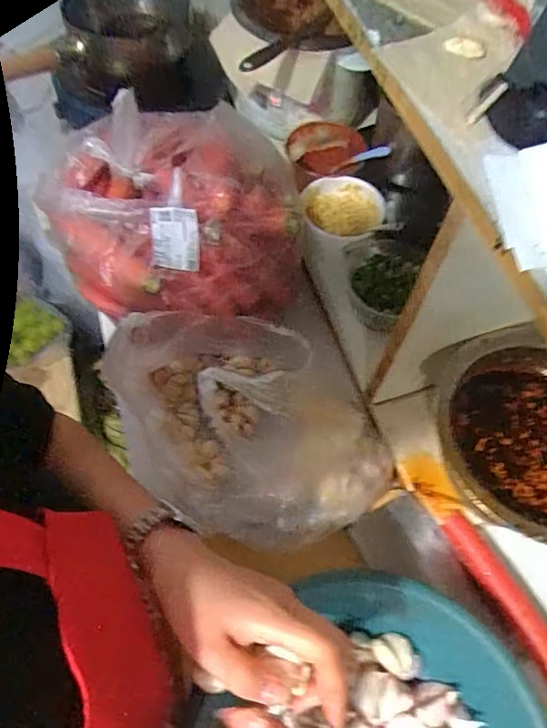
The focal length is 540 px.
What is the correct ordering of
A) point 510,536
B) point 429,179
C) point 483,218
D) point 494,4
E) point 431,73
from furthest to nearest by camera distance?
point 429,179
point 510,536
point 494,4
point 431,73
point 483,218

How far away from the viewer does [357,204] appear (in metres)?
0.743

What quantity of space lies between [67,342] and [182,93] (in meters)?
0.575

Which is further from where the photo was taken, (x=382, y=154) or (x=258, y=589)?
(x=382, y=154)

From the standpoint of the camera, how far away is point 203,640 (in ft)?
1.079

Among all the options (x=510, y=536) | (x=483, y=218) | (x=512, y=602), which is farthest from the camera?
(x=510, y=536)

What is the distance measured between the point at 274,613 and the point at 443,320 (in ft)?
1.014

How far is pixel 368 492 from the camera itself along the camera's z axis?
1.775 ft

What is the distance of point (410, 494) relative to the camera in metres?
0.577

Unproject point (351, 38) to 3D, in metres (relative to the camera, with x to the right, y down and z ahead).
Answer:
(0.066, -0.275, 0.455)

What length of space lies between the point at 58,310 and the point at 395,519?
2.848 feet

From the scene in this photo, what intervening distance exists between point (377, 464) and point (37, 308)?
819 millimetres

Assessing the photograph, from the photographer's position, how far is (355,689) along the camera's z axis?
45.9 centimetres

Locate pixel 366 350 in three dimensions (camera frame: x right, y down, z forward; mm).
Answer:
(114, -16, 660)

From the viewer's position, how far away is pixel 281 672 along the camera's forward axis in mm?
328

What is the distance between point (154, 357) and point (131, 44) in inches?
20.01

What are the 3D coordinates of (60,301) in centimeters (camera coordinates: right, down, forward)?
(-46.6, -13.6, 117.9)

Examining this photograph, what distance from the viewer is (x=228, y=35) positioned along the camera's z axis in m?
0.705

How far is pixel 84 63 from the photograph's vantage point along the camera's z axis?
695mm

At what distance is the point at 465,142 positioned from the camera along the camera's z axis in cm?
37.1

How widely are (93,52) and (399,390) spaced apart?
0.561 meters

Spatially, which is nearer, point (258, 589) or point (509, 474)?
point (258, 589)

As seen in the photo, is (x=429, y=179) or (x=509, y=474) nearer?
(x=509, y=474)
